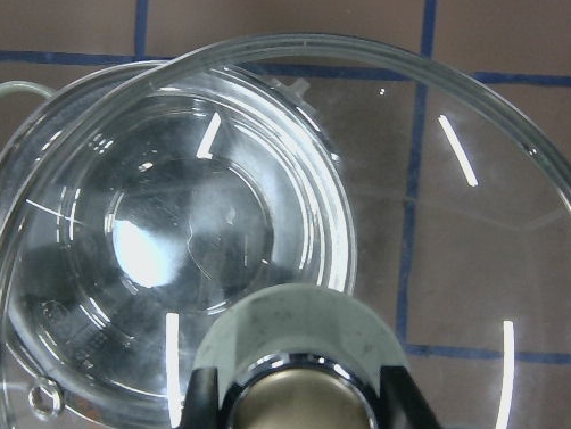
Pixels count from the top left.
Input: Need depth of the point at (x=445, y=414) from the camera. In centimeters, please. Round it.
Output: about 48 centimeters
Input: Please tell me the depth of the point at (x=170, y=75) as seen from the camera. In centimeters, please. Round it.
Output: about 20 centimeters
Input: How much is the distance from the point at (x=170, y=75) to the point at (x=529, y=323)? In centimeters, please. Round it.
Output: about 40 centimeters
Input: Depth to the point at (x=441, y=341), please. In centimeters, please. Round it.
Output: about 47 centimeters
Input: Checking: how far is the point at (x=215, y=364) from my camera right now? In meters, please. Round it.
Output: about 0.16 meters
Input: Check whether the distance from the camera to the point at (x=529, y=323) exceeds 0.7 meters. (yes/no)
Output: no
